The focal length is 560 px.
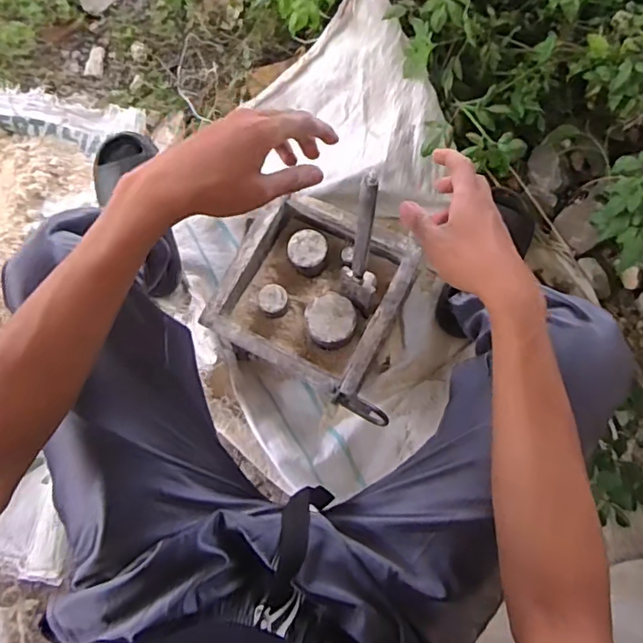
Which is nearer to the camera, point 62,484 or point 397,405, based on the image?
point 62,484

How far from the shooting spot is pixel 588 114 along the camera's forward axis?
35.13 inches

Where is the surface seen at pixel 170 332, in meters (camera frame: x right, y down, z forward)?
(-0.150, 0.011, 0.556)

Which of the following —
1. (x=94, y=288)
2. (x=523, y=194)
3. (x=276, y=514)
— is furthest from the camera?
(x=523, y=194)

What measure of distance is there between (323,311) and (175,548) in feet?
1.31

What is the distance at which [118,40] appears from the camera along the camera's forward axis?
1089mm

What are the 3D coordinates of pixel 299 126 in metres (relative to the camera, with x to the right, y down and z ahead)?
(-0.016, -0.146, 0.417)

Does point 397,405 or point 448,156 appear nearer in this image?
point 448,156

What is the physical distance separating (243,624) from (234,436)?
395 mm

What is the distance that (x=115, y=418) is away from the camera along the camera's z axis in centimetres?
47.1

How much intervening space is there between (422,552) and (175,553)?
0.21 metres

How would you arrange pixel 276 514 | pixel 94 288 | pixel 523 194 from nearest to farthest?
pixel 94 288, pixel 276 514, pixel 523 194

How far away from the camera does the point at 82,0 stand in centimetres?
111.0

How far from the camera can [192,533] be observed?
483 mm

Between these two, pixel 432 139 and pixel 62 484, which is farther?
pixel 432 139

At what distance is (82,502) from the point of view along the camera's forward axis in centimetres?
47.2

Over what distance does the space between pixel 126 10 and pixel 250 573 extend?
42.29 inches

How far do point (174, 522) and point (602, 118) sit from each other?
85.7 centimetres

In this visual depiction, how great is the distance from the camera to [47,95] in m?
1.02

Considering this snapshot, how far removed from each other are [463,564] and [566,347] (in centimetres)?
19.8

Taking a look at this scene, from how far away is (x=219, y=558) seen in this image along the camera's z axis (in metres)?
0.49

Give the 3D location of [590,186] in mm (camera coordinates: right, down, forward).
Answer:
(444, -223, 911)

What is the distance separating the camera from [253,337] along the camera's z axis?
79.8cm
